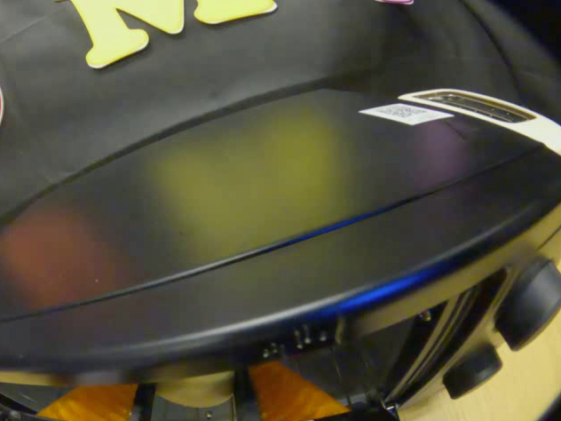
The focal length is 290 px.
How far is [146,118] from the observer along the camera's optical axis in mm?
382

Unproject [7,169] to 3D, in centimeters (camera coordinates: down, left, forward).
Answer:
(-10.7, 45.7, 33.6)

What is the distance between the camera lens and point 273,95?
1.358 feet

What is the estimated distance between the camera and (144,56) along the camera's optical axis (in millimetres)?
355

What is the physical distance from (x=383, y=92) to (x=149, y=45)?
0.39m

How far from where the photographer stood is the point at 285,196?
0.08m

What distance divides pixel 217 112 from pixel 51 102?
10.81 inches

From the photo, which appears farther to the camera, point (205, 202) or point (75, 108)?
point (75, 108)

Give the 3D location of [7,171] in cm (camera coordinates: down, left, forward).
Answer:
(-10.2, 45.9, 33.7)

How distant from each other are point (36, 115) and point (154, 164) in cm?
39.4

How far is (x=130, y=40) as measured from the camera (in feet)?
1.12

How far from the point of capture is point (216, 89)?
1.297 feet

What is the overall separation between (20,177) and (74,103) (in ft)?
0.59

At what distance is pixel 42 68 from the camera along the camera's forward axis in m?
0.31

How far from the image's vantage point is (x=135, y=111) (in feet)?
1.23

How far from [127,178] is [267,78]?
34.6 cm

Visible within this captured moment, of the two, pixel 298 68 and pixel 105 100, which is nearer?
pixel 105 100

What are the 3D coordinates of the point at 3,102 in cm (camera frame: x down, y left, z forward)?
(-25.0, 44.6, 29.8)

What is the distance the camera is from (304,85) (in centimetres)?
42.1

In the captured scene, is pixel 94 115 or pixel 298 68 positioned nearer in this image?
pixel 94 115

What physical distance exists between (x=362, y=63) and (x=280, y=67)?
6.05 inches
